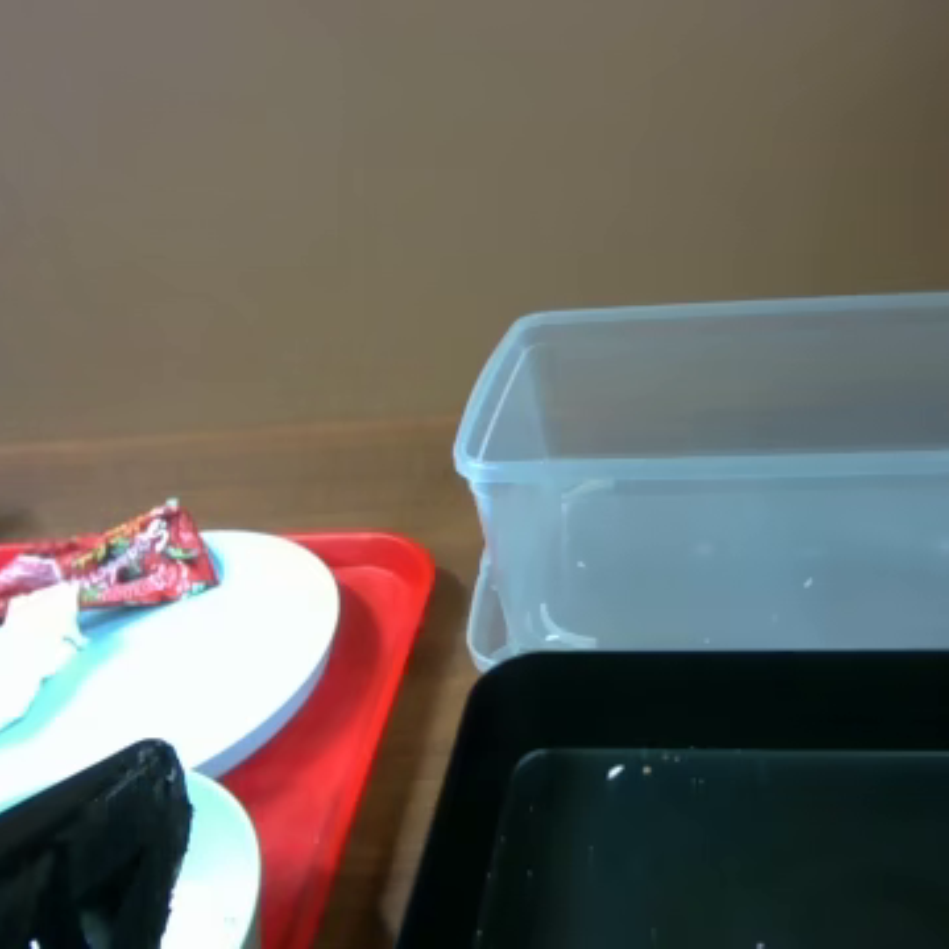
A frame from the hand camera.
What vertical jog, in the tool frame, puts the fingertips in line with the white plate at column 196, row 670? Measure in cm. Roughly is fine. Down 17 centimeters.
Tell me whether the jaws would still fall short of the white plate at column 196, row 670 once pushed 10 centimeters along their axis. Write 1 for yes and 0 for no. 1
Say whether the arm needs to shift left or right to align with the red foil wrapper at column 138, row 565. Left.
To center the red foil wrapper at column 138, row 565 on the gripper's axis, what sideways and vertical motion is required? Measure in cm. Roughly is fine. Left 23 centimeters, down 15 centimeters.
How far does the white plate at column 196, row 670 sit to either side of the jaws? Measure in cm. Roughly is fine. Left 18 centimeters.
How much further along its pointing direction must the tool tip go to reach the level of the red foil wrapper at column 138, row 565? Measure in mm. 292 millimeters.
